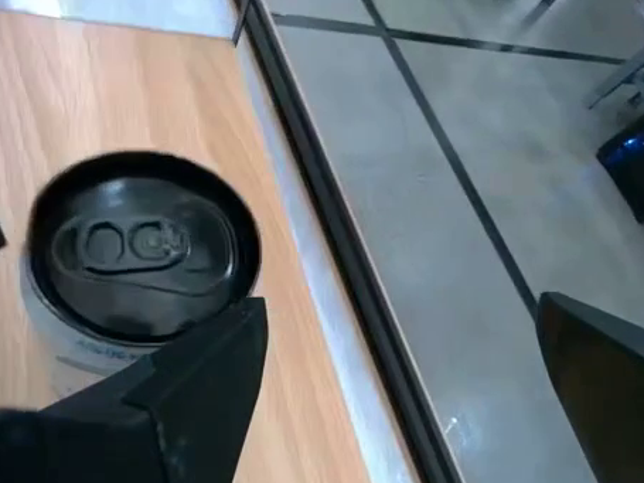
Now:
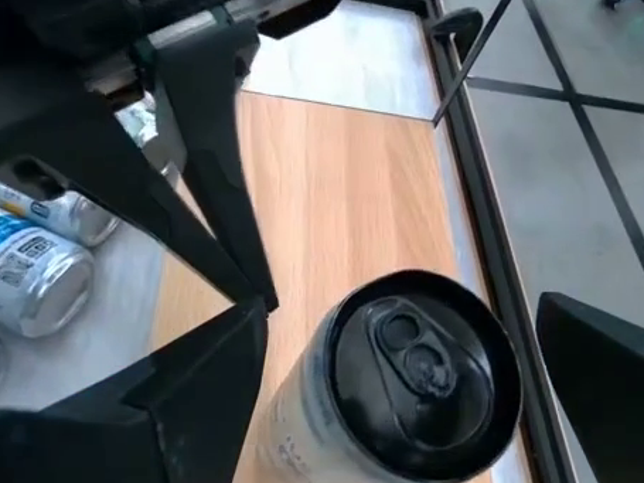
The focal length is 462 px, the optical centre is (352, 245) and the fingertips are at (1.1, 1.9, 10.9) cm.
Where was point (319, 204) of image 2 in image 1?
[117, 133]
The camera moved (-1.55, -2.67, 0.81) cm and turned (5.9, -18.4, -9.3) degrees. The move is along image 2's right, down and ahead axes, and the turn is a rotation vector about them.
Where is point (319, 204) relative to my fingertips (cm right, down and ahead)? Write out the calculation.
In image 1: (117, 133)
Lens distortion: small
Corrected for the turn = (117, 133) rotated by (-5.9, 18.4, 9.3) degrees = (299, 169)
Shift in y = 169 - 204 = -35 px
Pixels from centre = 169 - 245 = -76 px
Depth = (focal length · move down - pixels from centre · move ahead) / shift = (462 · (-2.67) - (-76) · 0.81) / (-35) = (-1233.54 - (-61.56)) / (-35) = -1171.98 / (-35) = 33.5 cm
Right of the camera = (x - centre x) · depth / focal length = (319 - 352) · 33.5 / 462 = -2.4 cm
Down from the camera = (y - centre y) · depth / focal length = (204 - 245) · 33.5 / 462 = -3.0 cm
From the fingertips = (right, down, depth) - fingertips = (-2.4, -3.0, 33.5) - (1.1, 1.9, 10.9) = (-3.5, -4.9, 22.6) cm
If I closed now, would that point be between the fingertips? no
